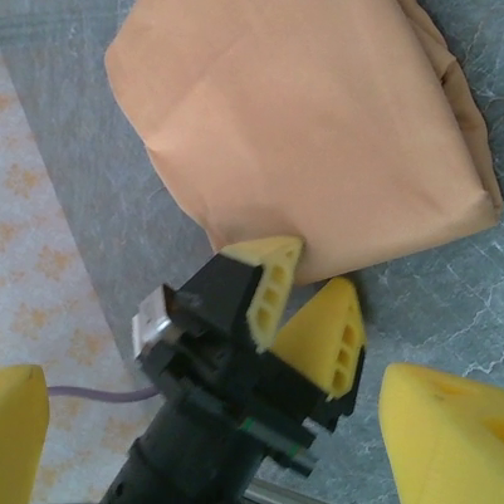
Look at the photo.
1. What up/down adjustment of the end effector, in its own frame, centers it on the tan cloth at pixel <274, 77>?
Up: 0.022m.
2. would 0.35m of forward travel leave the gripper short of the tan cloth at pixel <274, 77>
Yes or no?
No.
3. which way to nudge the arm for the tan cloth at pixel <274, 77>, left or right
right
